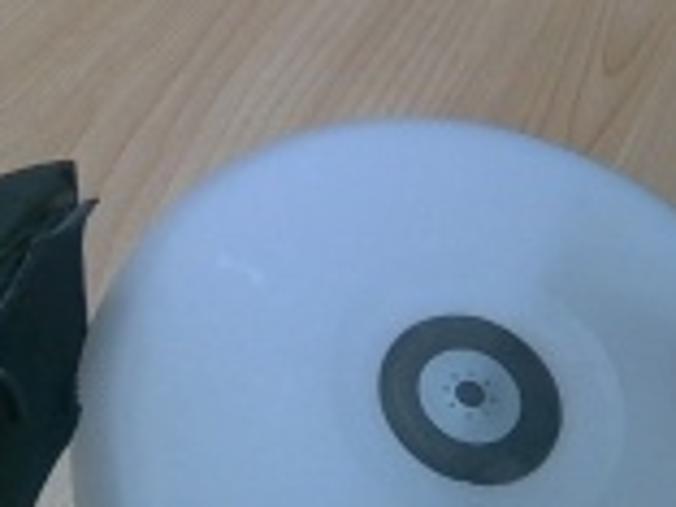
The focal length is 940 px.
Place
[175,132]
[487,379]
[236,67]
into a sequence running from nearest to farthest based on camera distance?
[487,379], [175,132], [236,67]

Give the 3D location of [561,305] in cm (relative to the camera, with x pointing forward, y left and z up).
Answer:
(10.7, -2.5, -0.6)

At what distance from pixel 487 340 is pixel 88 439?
44 millimetres

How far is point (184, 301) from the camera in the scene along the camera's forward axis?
0.09 m

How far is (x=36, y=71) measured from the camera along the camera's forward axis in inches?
11.00

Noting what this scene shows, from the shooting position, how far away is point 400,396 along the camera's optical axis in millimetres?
97

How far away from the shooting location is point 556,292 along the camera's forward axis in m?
0.11

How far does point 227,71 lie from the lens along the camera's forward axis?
293mm

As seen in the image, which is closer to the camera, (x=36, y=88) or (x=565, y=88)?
(x=36, y=88)

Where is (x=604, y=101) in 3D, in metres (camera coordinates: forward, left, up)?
(0.313, -0.088, 0.051)

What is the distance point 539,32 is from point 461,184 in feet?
0.77

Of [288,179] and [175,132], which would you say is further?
[175,132]

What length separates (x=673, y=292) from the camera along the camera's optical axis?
0.322 ft

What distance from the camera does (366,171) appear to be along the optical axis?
113 millimetres

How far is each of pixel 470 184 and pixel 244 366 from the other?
3.7cm

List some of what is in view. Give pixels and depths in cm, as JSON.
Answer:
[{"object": "cup", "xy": [465, 474], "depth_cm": 9.4}]

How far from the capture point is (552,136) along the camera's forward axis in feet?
0.98

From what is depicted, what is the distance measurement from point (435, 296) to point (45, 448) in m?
0.04
